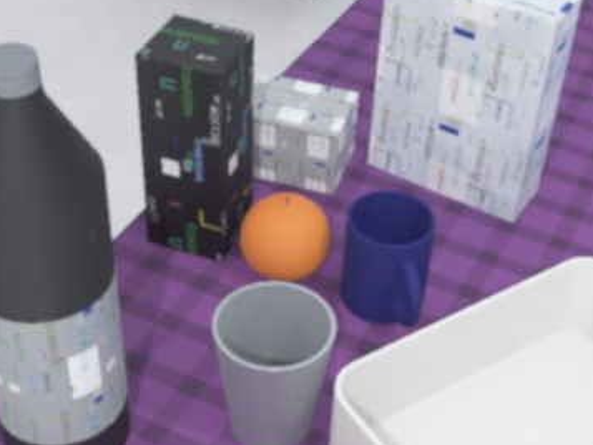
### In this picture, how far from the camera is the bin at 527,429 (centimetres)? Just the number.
77

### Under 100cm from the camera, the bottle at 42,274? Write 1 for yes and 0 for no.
1

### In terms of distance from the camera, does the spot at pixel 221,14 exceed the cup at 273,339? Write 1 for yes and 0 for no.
1

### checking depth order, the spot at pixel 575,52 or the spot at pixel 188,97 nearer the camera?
spot at pixel 188,97

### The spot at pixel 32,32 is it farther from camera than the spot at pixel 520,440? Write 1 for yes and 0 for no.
1

